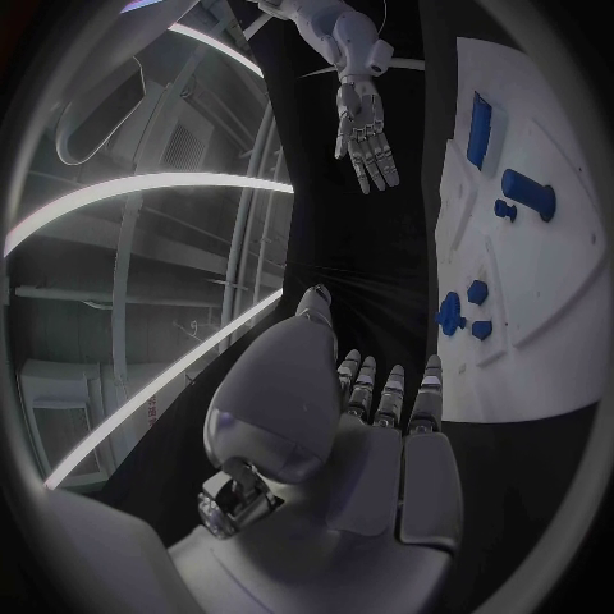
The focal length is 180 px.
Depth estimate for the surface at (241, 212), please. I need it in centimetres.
209.6 centimetres.
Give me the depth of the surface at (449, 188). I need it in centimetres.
22.9 centimetres.
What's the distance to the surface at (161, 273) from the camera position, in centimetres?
171.3 centimetres.
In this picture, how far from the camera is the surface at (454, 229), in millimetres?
220 millimetres.
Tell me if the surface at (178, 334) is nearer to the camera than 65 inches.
No.
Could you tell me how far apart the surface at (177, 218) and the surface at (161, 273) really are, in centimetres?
59.5 centimetres.
